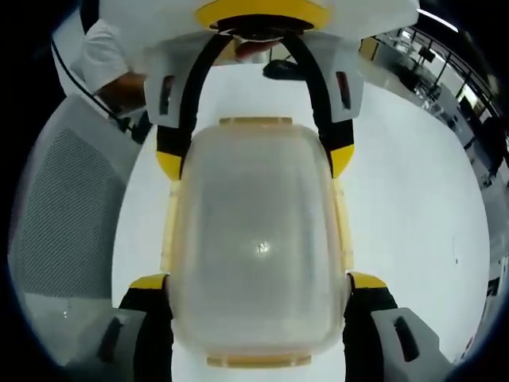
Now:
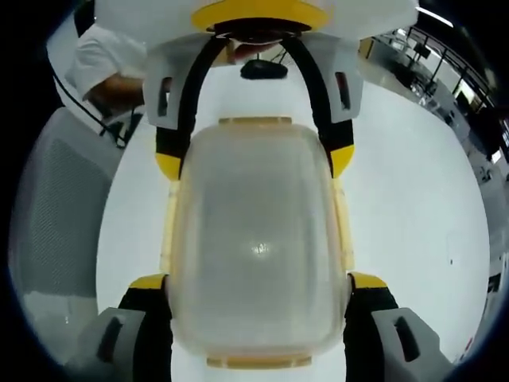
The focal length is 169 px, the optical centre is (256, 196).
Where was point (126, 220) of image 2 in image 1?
[148, 220]
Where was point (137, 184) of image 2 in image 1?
[160, 181]
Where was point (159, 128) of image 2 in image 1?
on the gripper
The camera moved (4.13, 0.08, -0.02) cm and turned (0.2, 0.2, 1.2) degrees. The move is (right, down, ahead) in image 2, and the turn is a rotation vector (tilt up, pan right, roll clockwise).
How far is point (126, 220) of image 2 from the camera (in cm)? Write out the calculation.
Same point in image 1: (148, 220)
Lens distortion: too large to triangulate
Estimated depth ≈ 16.8 cm
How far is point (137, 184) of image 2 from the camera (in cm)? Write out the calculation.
Same point in image 1: (160, 181)
Lens distortion: too large to triangulate
Estimated depth ≈ 18.9 cm
